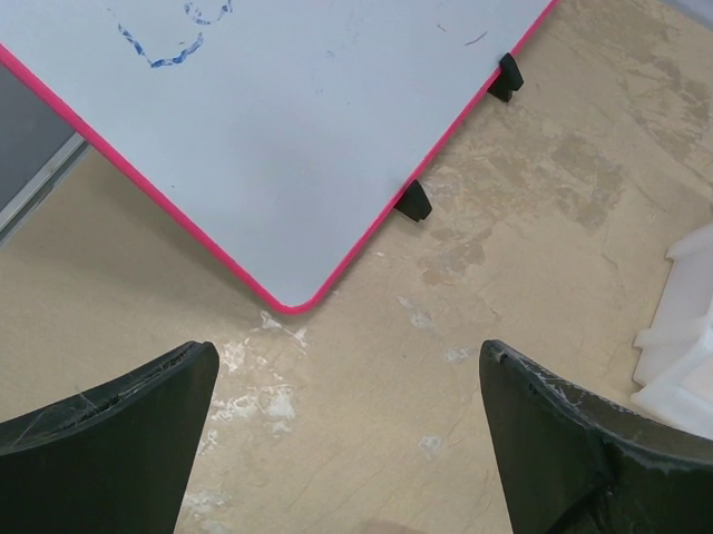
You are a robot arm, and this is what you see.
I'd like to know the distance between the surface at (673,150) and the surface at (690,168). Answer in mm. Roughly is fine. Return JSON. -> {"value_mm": 23}
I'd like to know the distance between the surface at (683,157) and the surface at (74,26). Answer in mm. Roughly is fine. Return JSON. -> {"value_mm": 493}
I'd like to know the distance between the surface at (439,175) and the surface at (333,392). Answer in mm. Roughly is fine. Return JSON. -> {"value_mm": 198}
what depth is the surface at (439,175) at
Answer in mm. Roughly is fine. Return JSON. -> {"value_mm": 404}
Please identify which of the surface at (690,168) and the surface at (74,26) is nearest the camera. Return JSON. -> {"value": "surface at (74,26)"}
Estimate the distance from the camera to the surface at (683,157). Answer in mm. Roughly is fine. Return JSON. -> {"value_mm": 443}
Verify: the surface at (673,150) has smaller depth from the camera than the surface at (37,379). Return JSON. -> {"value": false}
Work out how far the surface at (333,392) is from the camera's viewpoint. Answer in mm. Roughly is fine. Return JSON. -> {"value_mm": 344}
